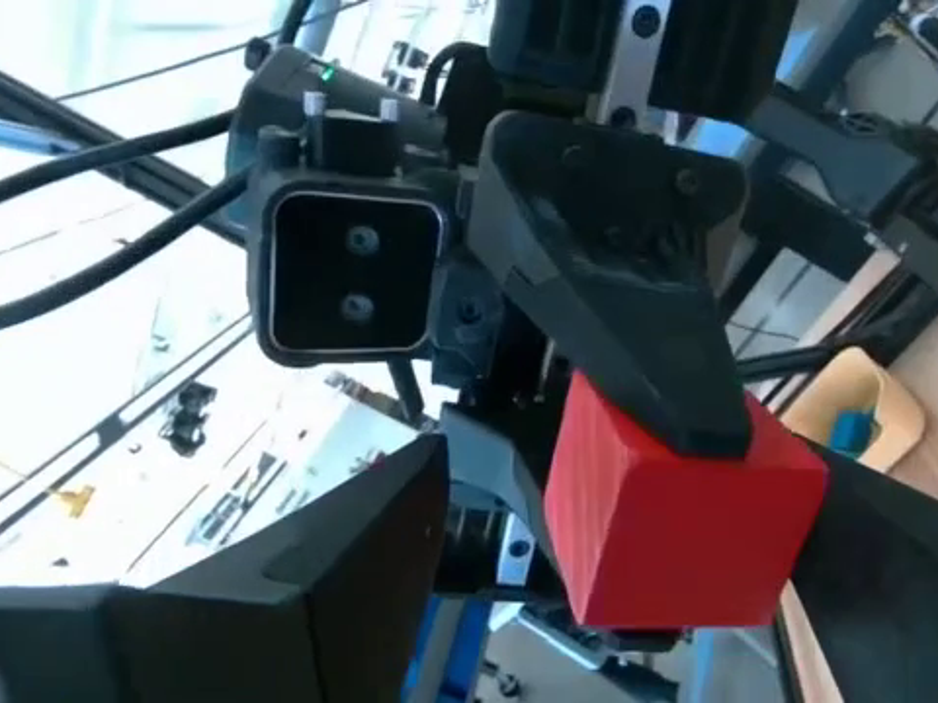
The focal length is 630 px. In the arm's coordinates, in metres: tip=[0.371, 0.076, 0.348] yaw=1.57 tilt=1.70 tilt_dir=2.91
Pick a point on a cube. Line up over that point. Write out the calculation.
Cube: pixel (679, 516)
Spot straight below the gripper: (609, 463)
Gap right in the picture ≈ 0.003 m
Gap up in the picture ≈ -0.026 m
Picture right, in the arm's axes = (cos(yaw), sin(yaw)) = (cos(1.57), sin(1.57)) = (0.001, 1.000)
Picture up, in the arm's axes = (-sin(yaw), cos(yaw)) = (-1.000, 0.001)
Move = gap right × picture right + gap up × picture up = 0.003 × (0.001, 1.000) + (-0.026) × (-1.000, 0.001) = (0.026, 0.003) m
Goal = tip + move = (0.371, 0.076) + (0.026, 0.003) = (0.397, 0.079) m
Length of the move = √(0.026² + 0.003²) = 0.026 m
Already lined up (within 0.02 m)? 0.026 ≥ 0.02, so no
